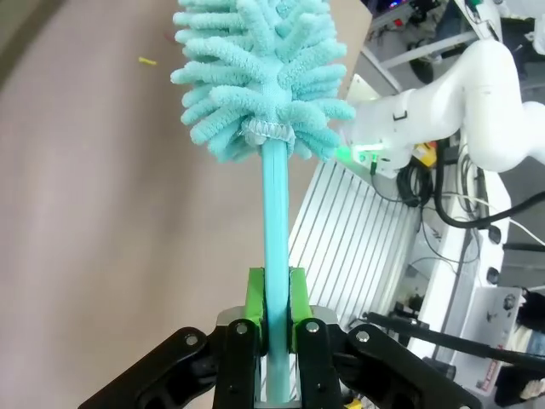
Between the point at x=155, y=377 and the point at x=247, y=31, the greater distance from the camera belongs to the point at x=247, y=31.
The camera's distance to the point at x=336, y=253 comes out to 69.2 cm.
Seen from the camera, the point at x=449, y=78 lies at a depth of 47.3 cm.
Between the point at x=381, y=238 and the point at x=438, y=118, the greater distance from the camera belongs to the point at x=381, y=238.
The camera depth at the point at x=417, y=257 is 81.0 cm.
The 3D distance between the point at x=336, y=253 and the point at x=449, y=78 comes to 44.4 cm.
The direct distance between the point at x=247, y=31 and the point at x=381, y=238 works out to 74.0 cm.
